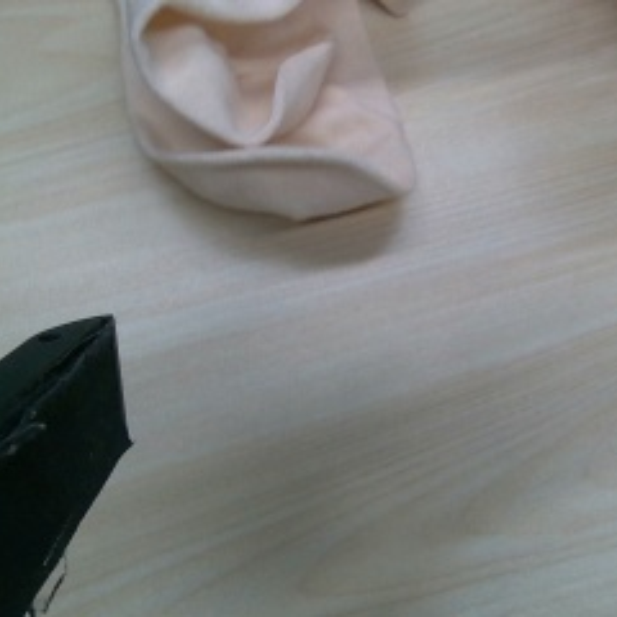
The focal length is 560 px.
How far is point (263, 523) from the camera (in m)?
0.14
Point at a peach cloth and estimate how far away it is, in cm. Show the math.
Location: (266, 106)
Endpoints: (129, 110), (397, 110)
Apparent size = 397 - 129 = 268 px
Physical size ≈ 8.4 cm
Depth = focal length · physical size / apparent size = 560 · 8.4 / 268 = 17.6 cm
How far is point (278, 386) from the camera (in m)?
0.15
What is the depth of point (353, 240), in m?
0.17
